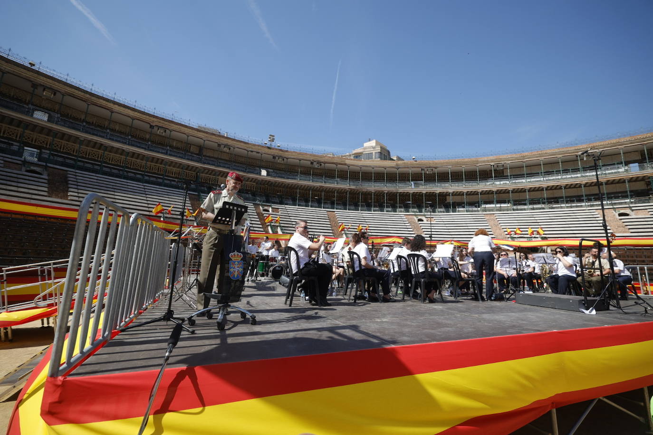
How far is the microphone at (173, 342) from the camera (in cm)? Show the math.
Edge pixels: (180, 323), (166, 357)
Physical size across the line of sight: about 22.7 cm
Size in the image = sqrt((180 - 166)^2 + (357 - 323)^2) = 37 px
Focal length: about 290 px
Depth = focal length * physical size / size in the image = 290 * 22.7 / 37 = 177.9 cm
